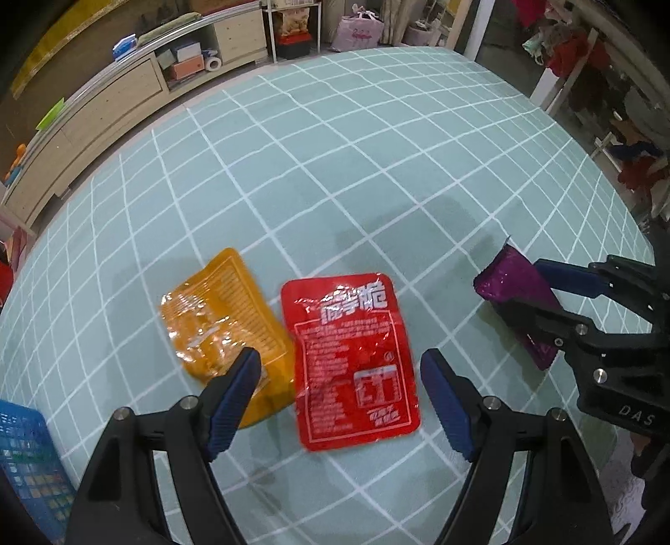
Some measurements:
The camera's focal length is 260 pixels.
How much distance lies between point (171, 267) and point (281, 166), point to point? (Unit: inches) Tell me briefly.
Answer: The distance is about 3.9 inches.
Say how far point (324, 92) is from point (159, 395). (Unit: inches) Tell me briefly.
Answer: Roughly 10.9 inches.
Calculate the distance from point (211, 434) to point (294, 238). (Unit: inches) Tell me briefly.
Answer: roughly 4.4 inches
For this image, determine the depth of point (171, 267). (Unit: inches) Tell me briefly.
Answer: The camera is 5.4 inches from point (171, 267).
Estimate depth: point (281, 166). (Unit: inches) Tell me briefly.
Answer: The depth is 6.5 inches.
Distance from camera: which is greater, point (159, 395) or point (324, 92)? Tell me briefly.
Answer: I think point (324, 92).
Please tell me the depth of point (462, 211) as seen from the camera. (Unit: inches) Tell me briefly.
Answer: I'd estimate 6.2 inches.
